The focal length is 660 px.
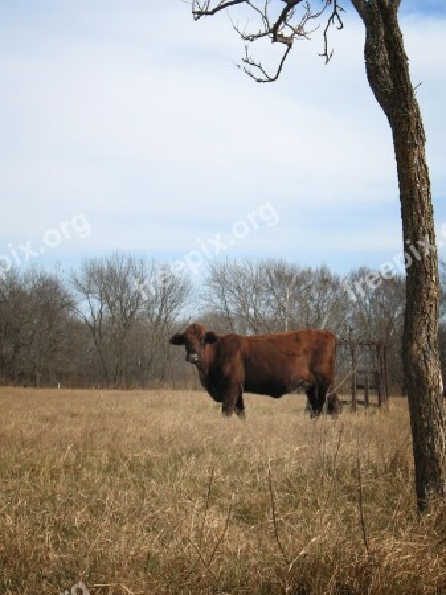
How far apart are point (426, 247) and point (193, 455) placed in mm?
3640

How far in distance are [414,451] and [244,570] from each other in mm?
2073

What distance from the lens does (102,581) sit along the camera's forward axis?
3.43 m

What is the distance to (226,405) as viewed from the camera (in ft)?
47.6

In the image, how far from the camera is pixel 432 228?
5.06 meters

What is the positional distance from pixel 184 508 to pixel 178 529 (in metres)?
0.84

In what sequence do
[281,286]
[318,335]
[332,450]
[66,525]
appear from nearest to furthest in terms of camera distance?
1. [66,525]
2. [332,450]
3. [318,335]
4. [281,286]

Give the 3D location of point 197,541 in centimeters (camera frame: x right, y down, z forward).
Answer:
(-15, 145, 394)

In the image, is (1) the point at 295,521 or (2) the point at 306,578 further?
(1) the point at 295,521

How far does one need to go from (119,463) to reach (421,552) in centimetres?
422

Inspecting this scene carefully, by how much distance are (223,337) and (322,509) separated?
429 inches

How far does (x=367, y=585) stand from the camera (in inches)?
127

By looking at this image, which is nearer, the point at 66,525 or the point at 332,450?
the point at 66,525

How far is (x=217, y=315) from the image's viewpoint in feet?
119

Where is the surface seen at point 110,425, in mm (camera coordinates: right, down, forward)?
(-1789, 2036, 10610)

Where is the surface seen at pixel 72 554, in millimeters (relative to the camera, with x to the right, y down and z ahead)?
(-886, 1513, 3915)

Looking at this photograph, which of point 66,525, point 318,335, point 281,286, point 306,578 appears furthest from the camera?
point 281,286

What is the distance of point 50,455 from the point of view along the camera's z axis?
23.9ft

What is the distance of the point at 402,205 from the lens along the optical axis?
516 centimetres

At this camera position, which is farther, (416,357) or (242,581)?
(416,357)

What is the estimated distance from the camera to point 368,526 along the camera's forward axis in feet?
15.5

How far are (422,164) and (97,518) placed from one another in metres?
3.63

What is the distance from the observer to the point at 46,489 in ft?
19.0
